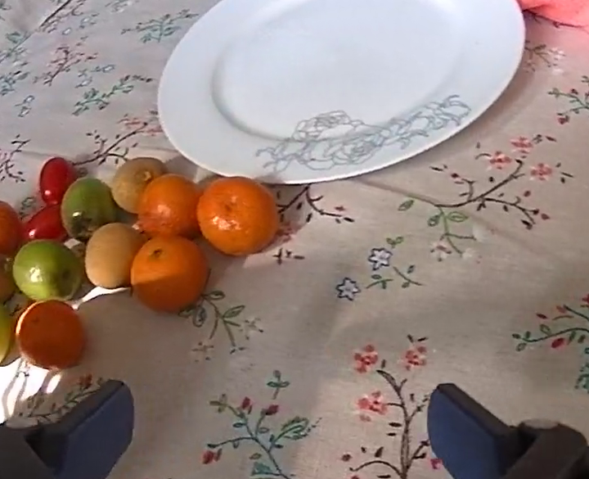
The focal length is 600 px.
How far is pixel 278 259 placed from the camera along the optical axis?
255 millimetres

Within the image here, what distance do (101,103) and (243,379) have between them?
226 millimetres

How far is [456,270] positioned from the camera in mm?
232

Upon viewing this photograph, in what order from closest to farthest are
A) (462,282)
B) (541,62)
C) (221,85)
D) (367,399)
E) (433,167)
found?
(367,399) → (462,282) → (433,167) → (541,62) → (221,85)

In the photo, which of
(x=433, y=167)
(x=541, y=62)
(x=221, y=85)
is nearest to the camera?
(x=433, y=167)

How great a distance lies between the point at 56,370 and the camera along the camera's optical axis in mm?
244

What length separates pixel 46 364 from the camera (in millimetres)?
233

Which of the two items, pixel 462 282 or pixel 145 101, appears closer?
pixel 462 282

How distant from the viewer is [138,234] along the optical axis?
0.261 metres

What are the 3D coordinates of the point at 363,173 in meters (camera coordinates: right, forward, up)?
(0.031, 0.270, 0.029)

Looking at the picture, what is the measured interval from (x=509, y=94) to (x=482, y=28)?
0.129 ft

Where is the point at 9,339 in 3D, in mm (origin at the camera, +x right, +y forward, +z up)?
(-129, 253, -45)

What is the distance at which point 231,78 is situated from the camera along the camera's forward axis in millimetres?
338

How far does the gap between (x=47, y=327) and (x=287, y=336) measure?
0.098 meters

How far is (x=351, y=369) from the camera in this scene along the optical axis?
0.217 meters

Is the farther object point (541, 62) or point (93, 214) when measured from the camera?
point (541, 62)

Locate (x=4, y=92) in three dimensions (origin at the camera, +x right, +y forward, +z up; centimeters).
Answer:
(-22.0, 41.8, 11.3)

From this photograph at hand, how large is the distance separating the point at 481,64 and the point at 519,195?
7.3cm

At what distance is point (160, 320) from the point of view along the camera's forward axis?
24.8cm

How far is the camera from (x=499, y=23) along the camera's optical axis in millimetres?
291

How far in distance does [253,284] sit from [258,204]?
0.033 metres

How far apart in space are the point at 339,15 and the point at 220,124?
106 mm

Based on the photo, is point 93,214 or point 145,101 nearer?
point 93,214
